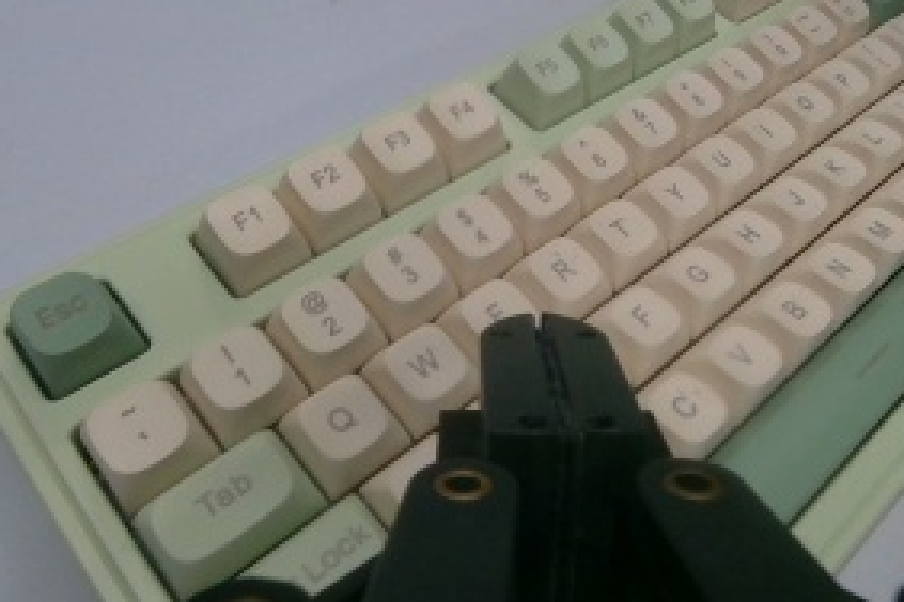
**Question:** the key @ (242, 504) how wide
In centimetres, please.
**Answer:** about 1.7 cm

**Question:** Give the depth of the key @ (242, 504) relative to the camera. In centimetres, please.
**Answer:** about 11.4 cm

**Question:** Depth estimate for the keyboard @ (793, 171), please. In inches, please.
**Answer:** about 7.0 in

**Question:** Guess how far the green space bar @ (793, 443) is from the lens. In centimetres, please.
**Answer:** about 13.3 cm

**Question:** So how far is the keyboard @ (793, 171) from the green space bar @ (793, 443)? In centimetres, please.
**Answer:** about 8.0 cm

